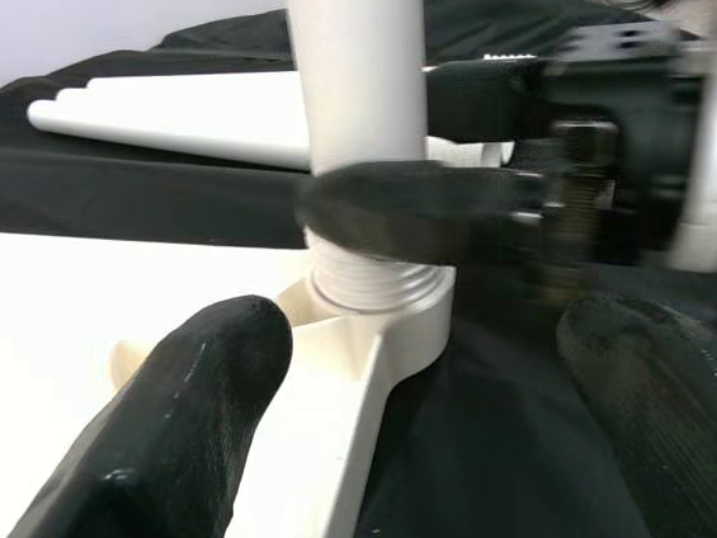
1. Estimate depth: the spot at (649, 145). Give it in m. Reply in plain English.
About 0.112 m from the camera.
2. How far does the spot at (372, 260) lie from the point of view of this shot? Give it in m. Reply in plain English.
I'd say 0.159 m.
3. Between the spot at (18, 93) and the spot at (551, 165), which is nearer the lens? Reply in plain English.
It's the spot at (551, 165).
